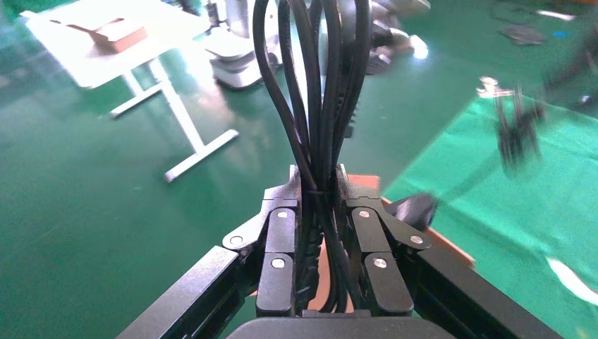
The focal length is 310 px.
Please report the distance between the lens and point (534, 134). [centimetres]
Around 58.8 cm
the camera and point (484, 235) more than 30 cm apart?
Yes
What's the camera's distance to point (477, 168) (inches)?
Around 22.1 in
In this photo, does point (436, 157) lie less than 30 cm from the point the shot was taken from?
No
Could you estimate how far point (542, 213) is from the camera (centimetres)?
Around 49.4 cm
